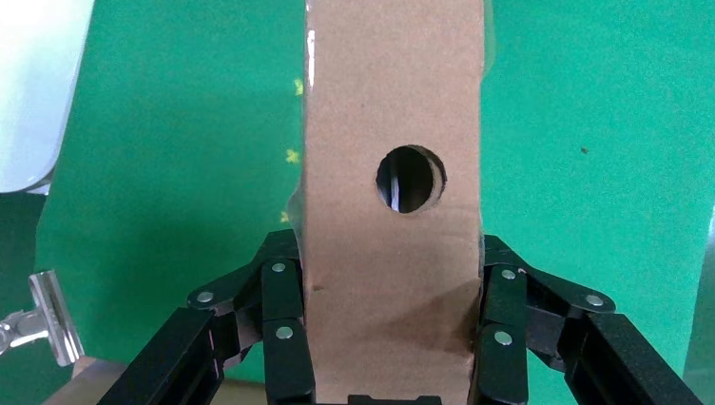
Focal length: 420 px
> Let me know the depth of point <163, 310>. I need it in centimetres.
35.2 cm.
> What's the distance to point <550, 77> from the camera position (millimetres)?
390 mm.
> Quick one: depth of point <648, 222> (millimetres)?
389 mm.
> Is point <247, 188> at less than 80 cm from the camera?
Yes.
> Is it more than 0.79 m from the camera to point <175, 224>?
No.
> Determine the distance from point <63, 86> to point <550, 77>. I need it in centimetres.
43.6 cm.
